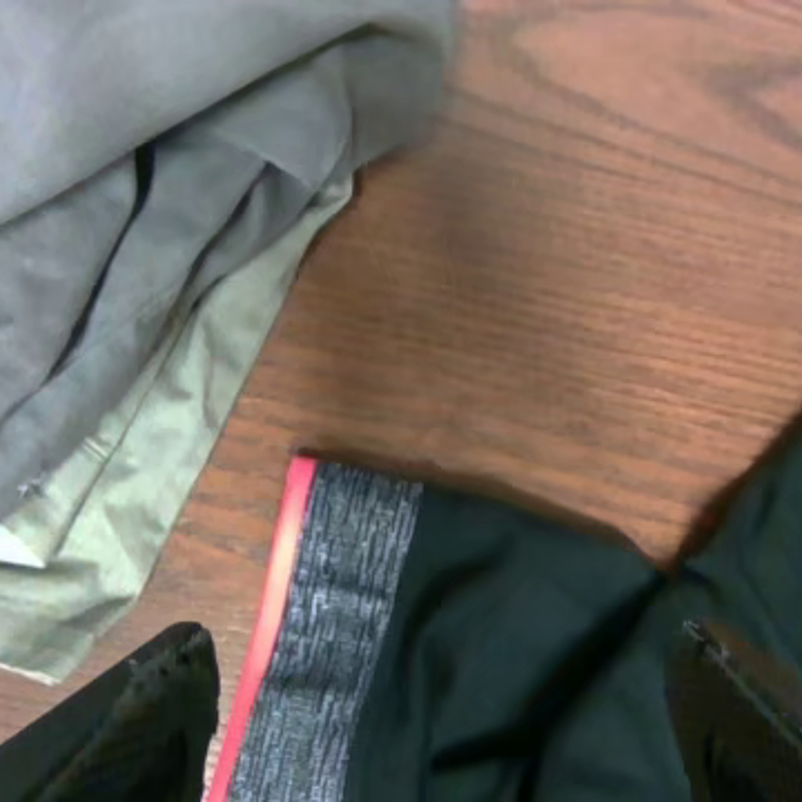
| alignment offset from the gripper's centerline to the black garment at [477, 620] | right 1.1 centimetres, down 10.6 centimetres |
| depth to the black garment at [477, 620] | 25.1 centimetres |
